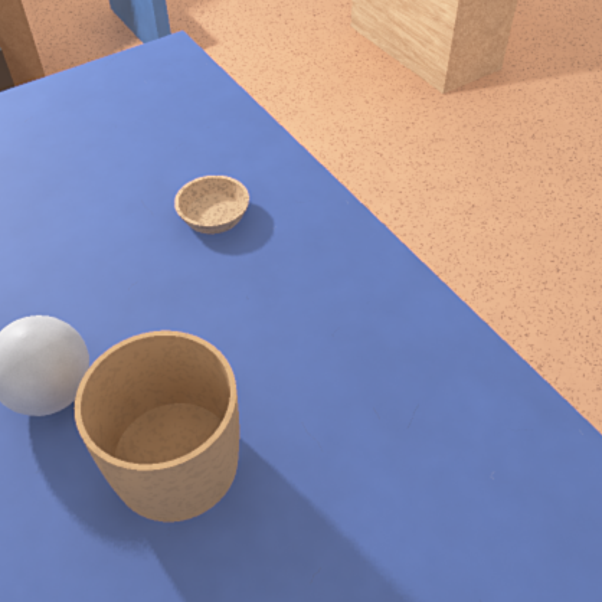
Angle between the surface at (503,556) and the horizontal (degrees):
0
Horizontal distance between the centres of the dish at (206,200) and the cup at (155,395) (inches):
9
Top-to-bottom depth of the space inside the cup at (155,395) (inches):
3
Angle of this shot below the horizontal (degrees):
50
